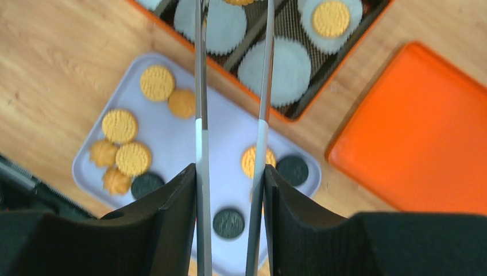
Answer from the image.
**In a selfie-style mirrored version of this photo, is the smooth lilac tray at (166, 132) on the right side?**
yes

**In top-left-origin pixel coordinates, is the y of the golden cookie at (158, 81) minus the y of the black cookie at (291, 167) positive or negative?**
negative

